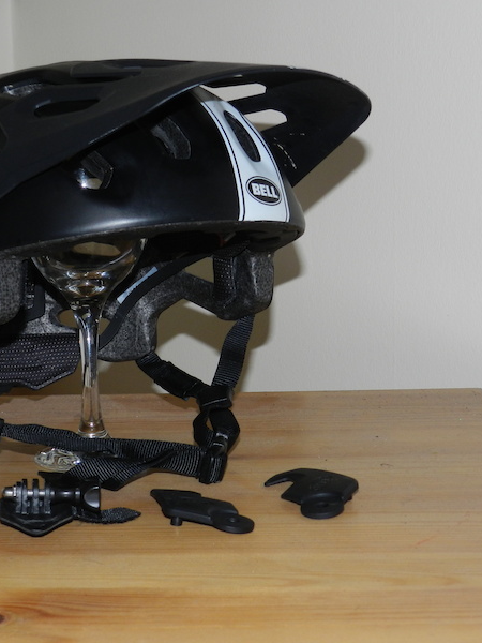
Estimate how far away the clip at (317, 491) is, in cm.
70.4
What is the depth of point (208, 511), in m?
0.673
